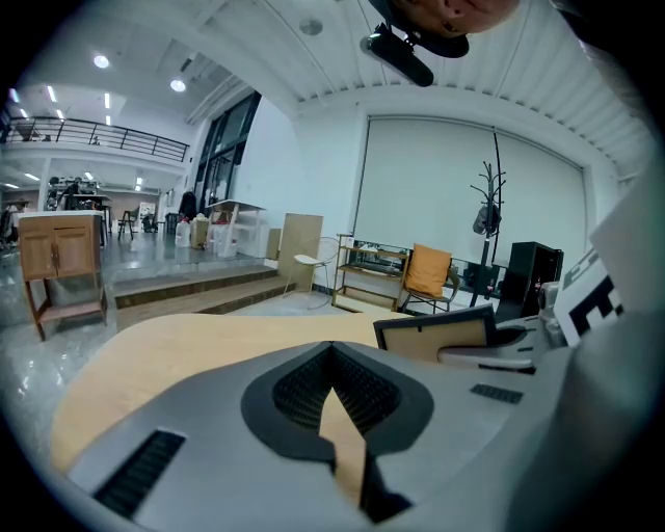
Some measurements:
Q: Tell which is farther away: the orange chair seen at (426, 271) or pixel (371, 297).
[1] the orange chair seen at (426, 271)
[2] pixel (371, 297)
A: 2
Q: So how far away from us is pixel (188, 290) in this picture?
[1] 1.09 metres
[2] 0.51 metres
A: 1
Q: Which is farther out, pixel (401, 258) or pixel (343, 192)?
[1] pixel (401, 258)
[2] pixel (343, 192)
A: 2
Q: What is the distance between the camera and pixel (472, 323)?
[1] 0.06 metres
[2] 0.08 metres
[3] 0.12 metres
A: 3
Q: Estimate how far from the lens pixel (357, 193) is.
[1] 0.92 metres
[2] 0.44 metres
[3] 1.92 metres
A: 3
